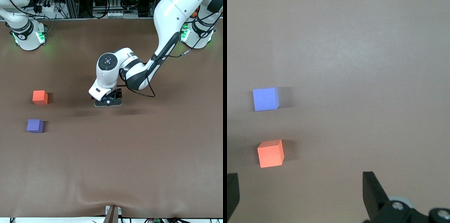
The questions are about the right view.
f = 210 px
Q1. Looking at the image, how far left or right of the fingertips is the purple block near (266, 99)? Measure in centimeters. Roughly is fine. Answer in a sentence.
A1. It's 12 centimetres to the left.

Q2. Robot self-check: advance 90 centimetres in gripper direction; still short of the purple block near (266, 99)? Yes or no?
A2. No

